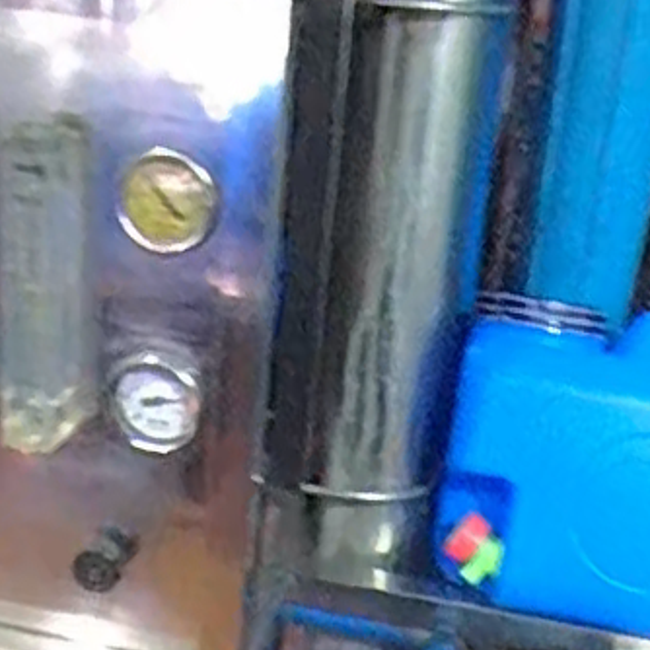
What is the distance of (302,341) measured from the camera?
90.6cm

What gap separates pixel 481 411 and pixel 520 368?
0.048m

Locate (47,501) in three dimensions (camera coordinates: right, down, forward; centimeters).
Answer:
(-19.9, 12.7, 79.7)

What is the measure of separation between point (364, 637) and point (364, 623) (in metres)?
0.016

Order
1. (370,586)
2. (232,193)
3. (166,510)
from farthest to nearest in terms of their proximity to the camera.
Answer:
(370,586), (166,510), (232,193)

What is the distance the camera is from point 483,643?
3.209 ft

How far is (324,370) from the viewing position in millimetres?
931

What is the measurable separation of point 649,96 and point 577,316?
197mm

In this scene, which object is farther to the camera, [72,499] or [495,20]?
[495,20]

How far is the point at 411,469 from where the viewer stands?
0.957 m

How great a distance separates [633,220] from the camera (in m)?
0.983

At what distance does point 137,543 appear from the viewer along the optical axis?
0.800m

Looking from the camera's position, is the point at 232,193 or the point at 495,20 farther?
the point at 495,20

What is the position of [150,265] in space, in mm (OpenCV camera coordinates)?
(-116, -39, 743)

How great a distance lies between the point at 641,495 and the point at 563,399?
0.093 meters

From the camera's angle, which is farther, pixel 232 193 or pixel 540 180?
pixel 540 180

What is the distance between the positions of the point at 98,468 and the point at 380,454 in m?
0.263

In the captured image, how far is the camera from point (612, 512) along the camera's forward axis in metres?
0.852

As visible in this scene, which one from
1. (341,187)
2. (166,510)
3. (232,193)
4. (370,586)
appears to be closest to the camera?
(232,193)

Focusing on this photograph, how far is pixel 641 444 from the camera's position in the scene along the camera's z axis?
84.4 cm

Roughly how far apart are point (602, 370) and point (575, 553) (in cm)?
15.2

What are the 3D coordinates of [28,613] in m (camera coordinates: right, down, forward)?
(-0.222, 0.216, 0.827)

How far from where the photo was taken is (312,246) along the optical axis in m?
0.877
